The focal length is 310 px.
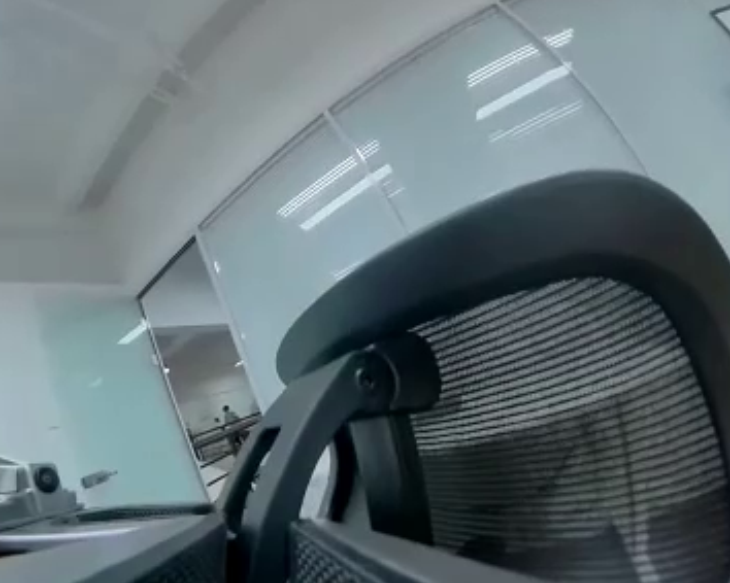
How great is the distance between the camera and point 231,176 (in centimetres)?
184.8

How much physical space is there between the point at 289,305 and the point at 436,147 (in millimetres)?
1074

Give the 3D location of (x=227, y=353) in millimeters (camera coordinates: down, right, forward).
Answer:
(466, -1062, 2256)

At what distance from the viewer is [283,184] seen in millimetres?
1765

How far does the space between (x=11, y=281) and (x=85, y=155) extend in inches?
46.44

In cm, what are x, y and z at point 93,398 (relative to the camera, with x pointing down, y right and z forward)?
(65.0, -176.8, 145.0)

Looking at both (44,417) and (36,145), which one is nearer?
(44,417)

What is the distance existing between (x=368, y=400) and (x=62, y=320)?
2508 mm

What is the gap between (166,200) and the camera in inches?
80.20

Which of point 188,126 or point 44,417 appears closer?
point 44,417

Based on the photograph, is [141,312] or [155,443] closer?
[155,443]

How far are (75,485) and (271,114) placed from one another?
2589 millimetres

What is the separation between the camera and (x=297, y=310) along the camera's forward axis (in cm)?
168.5

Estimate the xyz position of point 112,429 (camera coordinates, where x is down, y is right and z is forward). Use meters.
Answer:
(0.872, -1.638, 1.454)

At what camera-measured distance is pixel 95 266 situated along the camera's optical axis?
197.1cm

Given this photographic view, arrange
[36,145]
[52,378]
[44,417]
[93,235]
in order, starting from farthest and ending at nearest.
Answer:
[93,235], [36,145], [52,378], [44,417]

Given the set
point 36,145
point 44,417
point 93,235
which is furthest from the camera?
point 93,235

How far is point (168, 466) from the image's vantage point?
65.62 inches

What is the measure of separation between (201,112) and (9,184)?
1.712 metres

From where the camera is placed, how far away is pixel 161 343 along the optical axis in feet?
7.116

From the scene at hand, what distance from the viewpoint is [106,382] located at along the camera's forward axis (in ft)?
5.216

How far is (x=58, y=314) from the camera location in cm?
151.1

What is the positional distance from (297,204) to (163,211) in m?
1.147
